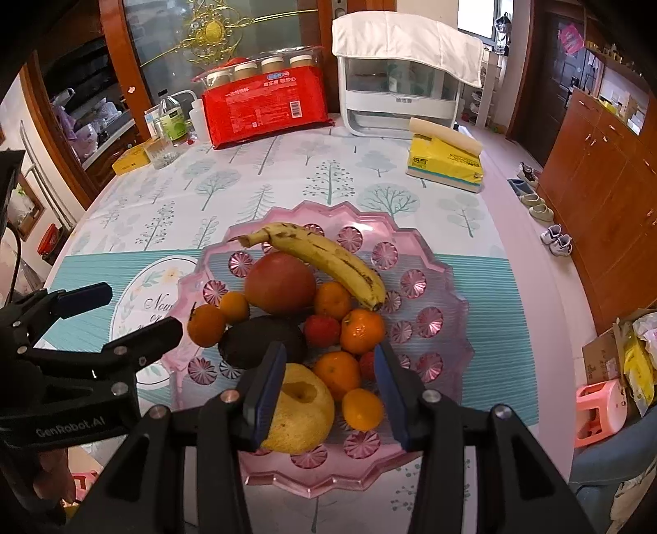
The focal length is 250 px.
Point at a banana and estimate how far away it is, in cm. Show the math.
Location: (302, 243)
Edge pixels: (260, 230), (385, 292)
Size in the image = √((385 − 260)² + (292 − 230)²) = 140 px
Actual size ≈ 12.8 cm
Distance from the camera = focal length × actual size / size in the image = 250 × 12.8 / 140 = 22.9 cm
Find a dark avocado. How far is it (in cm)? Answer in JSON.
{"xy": [245, 341], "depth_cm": 20.6}
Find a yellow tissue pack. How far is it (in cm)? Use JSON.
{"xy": [434, 160], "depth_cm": 35.3}
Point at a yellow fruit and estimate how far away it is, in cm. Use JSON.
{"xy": [304, 412], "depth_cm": 14.9}
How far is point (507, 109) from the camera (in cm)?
186.7
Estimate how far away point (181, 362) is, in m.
0.190
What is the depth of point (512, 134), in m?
2.026
